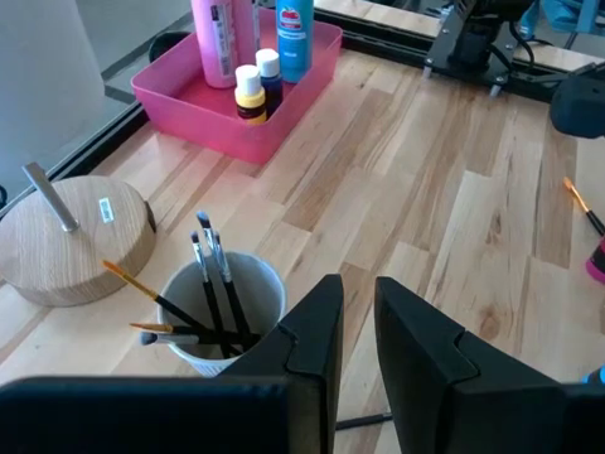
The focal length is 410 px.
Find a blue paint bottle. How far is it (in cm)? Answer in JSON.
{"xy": [290, 51], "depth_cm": 56.4}
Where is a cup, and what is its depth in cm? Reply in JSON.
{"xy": [257, 281], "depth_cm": 29.7}
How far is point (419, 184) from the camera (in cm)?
49.5
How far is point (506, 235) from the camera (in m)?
0.452
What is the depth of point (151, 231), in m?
0.414
